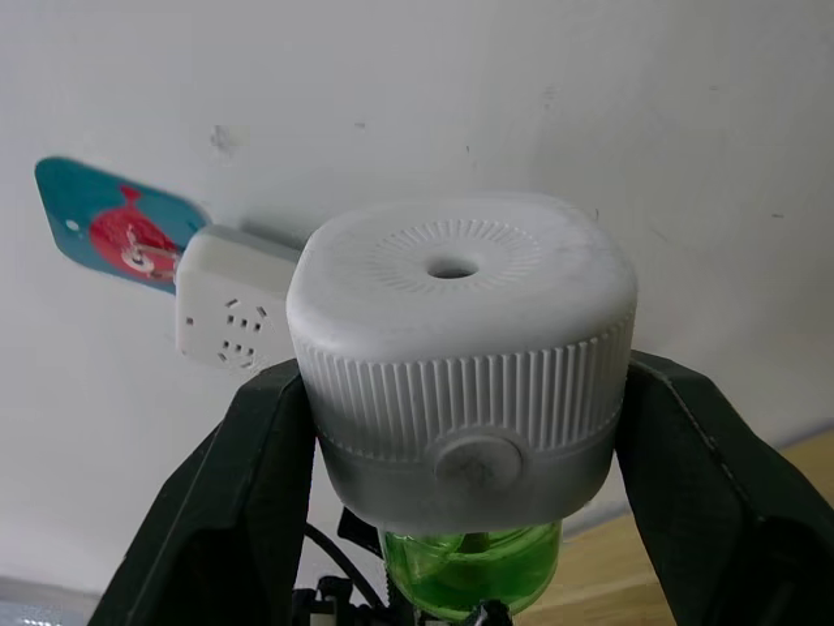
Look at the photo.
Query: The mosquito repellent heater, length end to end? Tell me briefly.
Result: That's around 8.1 centimetres.
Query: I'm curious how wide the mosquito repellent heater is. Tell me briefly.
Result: Around 4.9 centimetres, I'd say.
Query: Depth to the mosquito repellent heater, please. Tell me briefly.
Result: Its depth is about 6.9 centimetres.
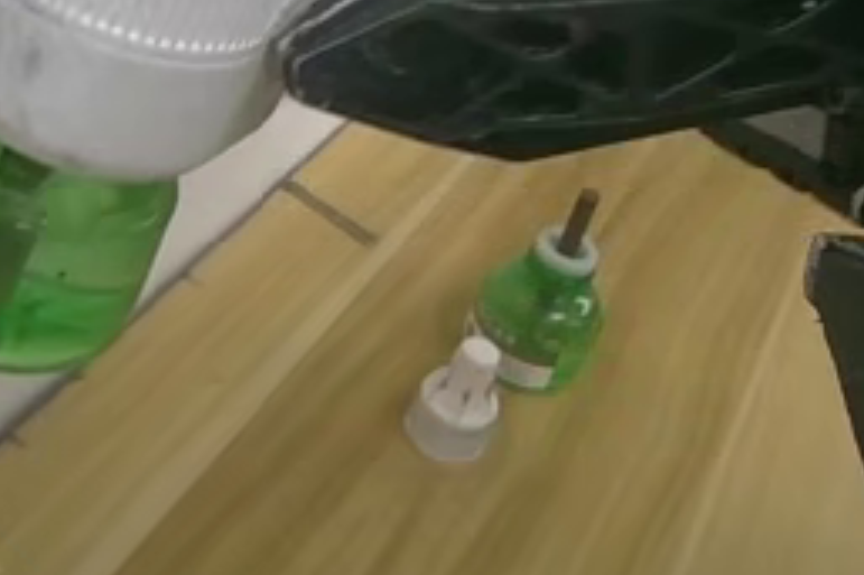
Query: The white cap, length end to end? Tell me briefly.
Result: That's around 4.3 centimetres.
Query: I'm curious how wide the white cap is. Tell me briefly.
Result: Around 2.6 centimetres, I'd say.
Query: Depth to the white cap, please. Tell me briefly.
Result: Its depth is about 42.3 centimetres.
